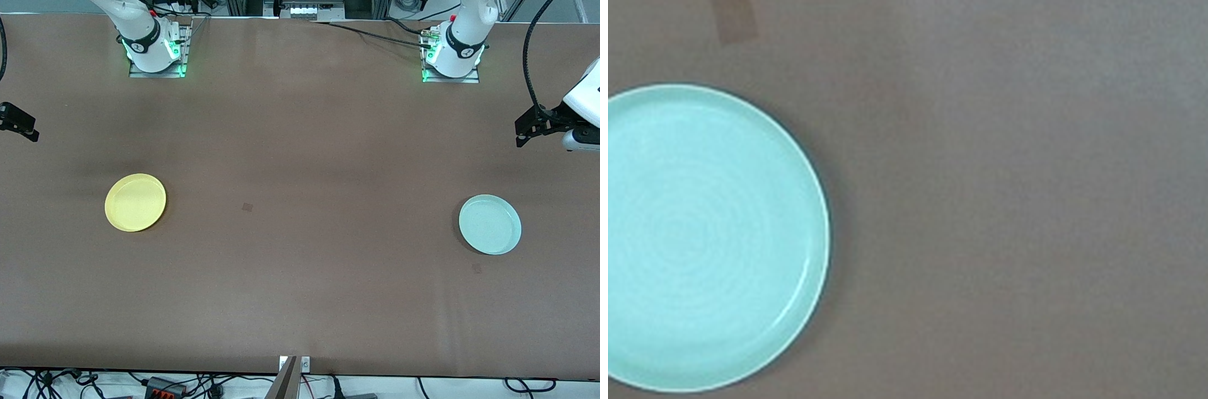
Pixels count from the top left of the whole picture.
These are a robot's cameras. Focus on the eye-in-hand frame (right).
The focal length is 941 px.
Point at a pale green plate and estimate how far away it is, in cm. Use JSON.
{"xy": [679, 237], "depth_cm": 57.3}
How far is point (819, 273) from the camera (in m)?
0.566
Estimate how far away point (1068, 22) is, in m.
0.556
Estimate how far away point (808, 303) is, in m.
0.567
